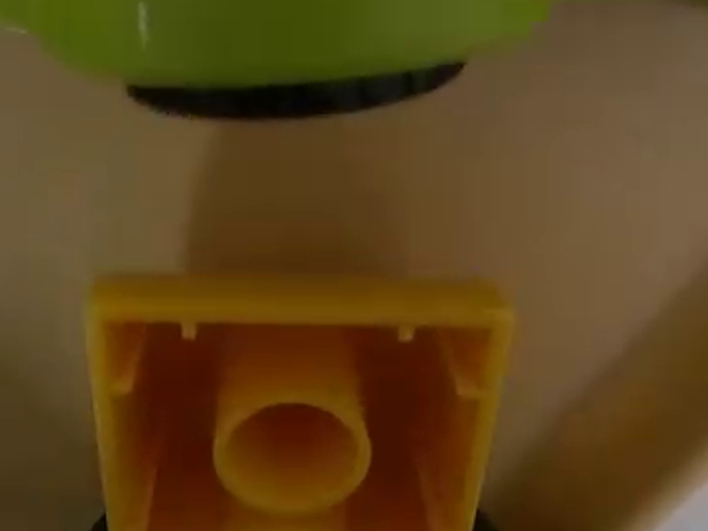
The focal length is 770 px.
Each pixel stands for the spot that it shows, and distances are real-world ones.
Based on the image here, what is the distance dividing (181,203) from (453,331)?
0.107 ft

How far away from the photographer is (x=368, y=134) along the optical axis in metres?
0.077

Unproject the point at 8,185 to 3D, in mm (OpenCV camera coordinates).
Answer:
(-37, -9, 79)

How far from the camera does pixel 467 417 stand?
64 mm

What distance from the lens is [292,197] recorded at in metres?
0.080

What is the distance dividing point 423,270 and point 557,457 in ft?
0.096

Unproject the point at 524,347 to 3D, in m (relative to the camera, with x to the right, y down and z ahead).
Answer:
(0.019, 0.009, 0.089)

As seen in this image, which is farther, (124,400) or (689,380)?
(689,380)

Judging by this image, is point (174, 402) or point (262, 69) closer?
point (262, 69)

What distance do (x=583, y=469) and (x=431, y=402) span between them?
30 mm

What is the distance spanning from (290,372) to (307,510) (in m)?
0.012

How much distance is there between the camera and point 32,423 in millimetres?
93

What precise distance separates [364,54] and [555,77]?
0.035 metres

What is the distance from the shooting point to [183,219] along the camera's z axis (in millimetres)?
81

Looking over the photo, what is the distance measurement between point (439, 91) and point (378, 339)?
0.025 metres

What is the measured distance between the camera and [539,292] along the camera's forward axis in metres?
0.085

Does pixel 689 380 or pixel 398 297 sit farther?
pixel 689 380

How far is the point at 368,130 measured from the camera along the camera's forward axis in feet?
0.252

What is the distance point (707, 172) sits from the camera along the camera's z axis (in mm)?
79

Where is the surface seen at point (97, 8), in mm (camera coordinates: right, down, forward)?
(-15, -15, 43)

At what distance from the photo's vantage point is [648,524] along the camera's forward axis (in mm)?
85
